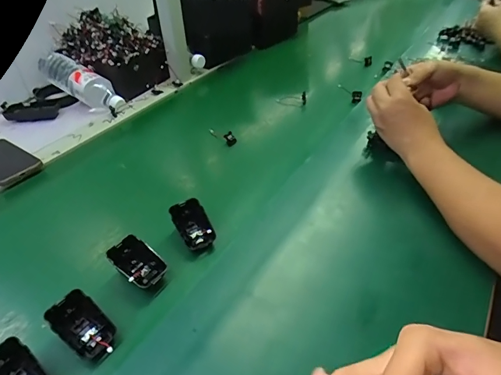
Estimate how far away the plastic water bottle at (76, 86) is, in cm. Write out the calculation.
Edge pixels: (39, 59), (122, 109)
Real size ≈ 21.7 cm
Size in pixels = √((122 − 39)² + (109 − 59)²) = 97 px
Focal length ≈ 360 px
Depth = focal length × real size ÷ size in pixels = 360 × 21.7 ÷ 97 = 80.5 cm
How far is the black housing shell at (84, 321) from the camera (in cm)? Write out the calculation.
Edge pixels: (61, 300), (109, 354)
Real size ≈ 7.7 cm
Size in pixels = √((109 − 61)² + (354 − 300)²) = 72 px
Depth = focal length × real size ÷ size in pixels = 360 × 7.7 ÷ 72 = 38.5 cm
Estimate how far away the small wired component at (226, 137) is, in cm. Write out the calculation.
Edge pixels: (210, 128), (234, 144)
Real size ≈ 5.5 cm
Size in pixels = √((234 − 210)² + (144 − 128)²) = 29 px
Depth = focal length × real size ÷ size in pixels = 360 × 5.5 ÷ 29 = 68.3 cm
